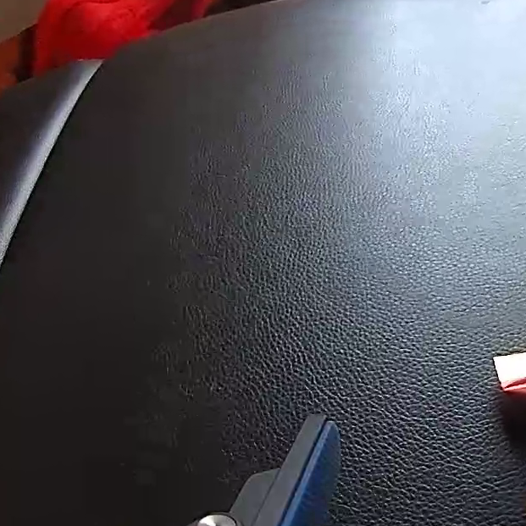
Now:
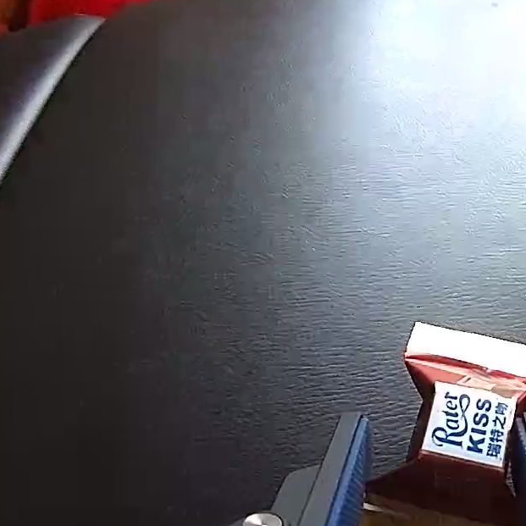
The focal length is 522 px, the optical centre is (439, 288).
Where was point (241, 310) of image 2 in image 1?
[253, 335]
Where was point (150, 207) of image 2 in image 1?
[162, 243]
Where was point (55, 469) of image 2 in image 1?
[89, 500]
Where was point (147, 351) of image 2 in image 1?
[168, 383]
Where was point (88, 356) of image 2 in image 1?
[113, 391]
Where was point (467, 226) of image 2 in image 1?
[468, 231]
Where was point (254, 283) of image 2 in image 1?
[264, 308]
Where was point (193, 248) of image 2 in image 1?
[205, 279]
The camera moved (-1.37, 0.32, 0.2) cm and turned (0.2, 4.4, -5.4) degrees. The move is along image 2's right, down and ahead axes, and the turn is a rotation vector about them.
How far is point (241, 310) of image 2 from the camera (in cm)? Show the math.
In image 1: (253, 335)
Lens distortion: too large to triangulate
Depth ≈ 17.6 cm
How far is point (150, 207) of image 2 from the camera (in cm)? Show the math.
In image 1: (162, 243)
Lens distortion: too large to triangulate
Depth ≈ 20.2 cm
